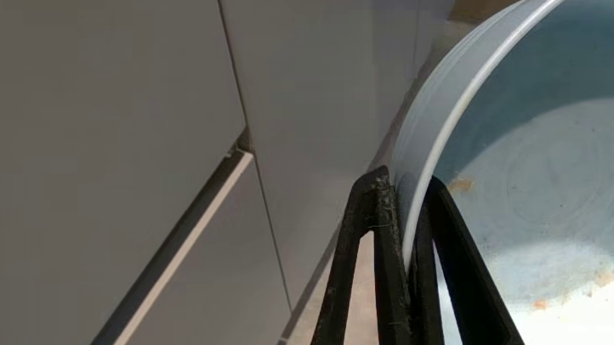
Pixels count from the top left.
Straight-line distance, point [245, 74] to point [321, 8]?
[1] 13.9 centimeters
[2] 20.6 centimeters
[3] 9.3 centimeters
[1]
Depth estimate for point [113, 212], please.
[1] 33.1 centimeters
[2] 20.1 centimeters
[1]
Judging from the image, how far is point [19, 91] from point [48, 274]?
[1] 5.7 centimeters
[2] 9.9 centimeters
[2]
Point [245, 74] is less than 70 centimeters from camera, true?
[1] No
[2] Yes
[2]
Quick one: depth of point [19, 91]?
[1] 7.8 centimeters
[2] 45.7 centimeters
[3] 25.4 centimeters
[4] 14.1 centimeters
[3]
